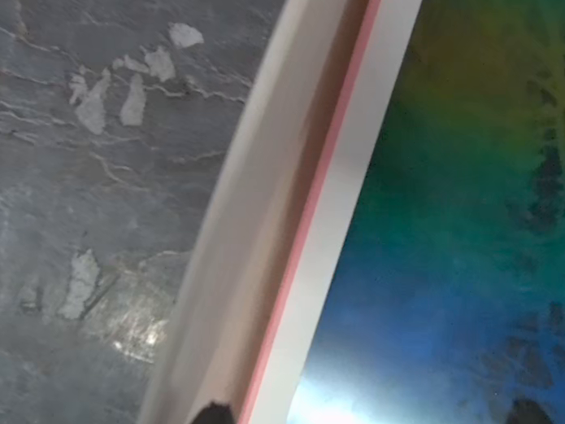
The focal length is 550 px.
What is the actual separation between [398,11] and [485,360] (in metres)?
0.085

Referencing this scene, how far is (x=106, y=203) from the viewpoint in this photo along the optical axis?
0.504ft

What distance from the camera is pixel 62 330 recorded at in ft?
0.536

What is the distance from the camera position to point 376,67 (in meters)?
0.126

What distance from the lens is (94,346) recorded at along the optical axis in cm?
16.4

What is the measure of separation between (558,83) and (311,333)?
83 mm

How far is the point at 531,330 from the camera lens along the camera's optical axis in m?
0.137

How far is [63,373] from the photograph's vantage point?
166 mm

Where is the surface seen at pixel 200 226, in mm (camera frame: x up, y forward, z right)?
(-3, 153, -21)

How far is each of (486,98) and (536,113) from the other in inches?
0.50

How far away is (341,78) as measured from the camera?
12.9 cm

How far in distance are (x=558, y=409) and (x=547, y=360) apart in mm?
13

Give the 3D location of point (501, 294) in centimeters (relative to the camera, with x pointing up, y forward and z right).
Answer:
(-1.9, 13.6, 5.6)

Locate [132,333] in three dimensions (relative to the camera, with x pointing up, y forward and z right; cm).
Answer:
(-3.0, 16.2, -3.9)

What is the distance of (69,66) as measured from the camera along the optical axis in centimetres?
14.5

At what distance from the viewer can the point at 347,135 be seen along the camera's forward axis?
130mm
